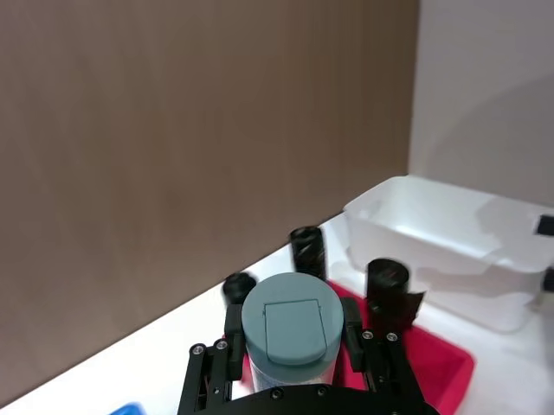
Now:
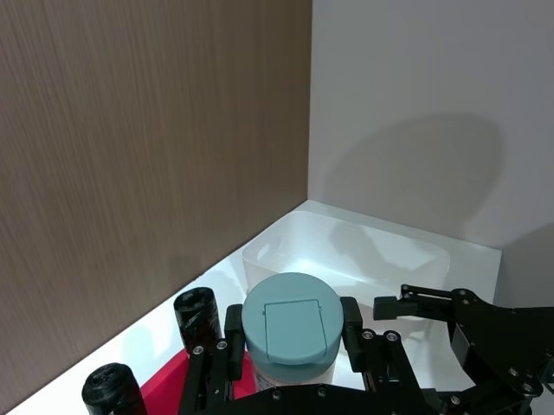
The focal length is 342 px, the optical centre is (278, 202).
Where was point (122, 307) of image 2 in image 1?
[238, 251]
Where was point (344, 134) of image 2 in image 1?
[449, 104]
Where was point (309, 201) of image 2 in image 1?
[409, 176]
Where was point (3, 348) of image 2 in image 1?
[156, 266]
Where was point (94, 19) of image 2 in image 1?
out of view
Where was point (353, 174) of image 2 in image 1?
[458, 145]
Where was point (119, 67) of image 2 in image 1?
[245, 40]
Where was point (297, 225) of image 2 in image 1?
[397, 190]
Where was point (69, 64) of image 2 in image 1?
[209, 38]
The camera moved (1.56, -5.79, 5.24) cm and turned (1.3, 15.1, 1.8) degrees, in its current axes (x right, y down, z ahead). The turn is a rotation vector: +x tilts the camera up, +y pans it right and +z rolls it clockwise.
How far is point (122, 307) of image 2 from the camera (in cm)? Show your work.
In image 1: (238, 251)
Lens distortion: small
Without the rotation = (238, 251) rotated by (-1.3, -15.1, -1.8) degrees = (143, 265)
Disparity in y = 265 - 307 = -42 px
Pixels from centre = 265 - 202 = 63 px
Depth = (focal length * move down - pixels from centre * move ahead) / disparity = (342 * (-5.79) - 63 * 5.24) / (-42) = (-1980.18 - 330.12) / (-42) = -2310.3 / (-42) = 55.0 cm
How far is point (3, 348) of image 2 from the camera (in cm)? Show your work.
In image 1: (156, 266)
Lens distortion: small
Without the rotation = (156, 266) rotated by (-1.3, -15.1, -1.8) degrees = (43, 290)
Disparity in y = 290 - 348 = -58 px
Pixels from centre = 290 - 202 = 88 px
Depth = (focal length * move down - pixels from centre * move ahead) / disparity = (342 * (-5.79) - 88 * 5.24) / (-58) = (-1980.18 - 461.12) / (-58) = -2441.3 / (-58) = 42.1 cm
